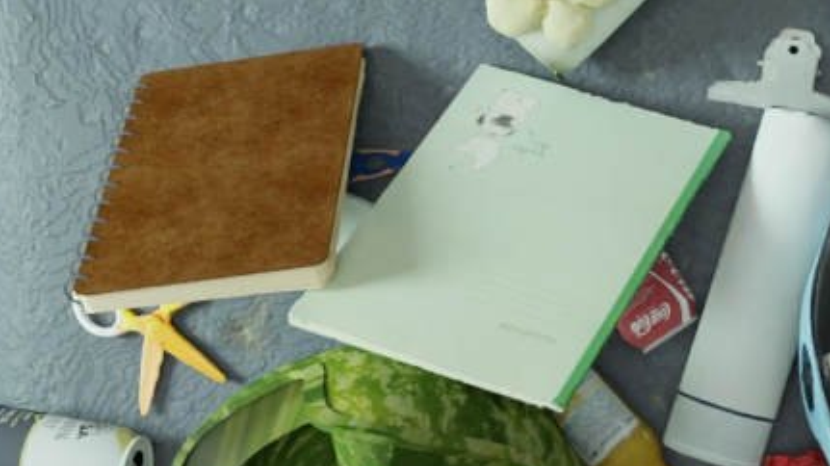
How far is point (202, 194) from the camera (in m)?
1.106
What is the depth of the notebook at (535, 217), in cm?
108.0
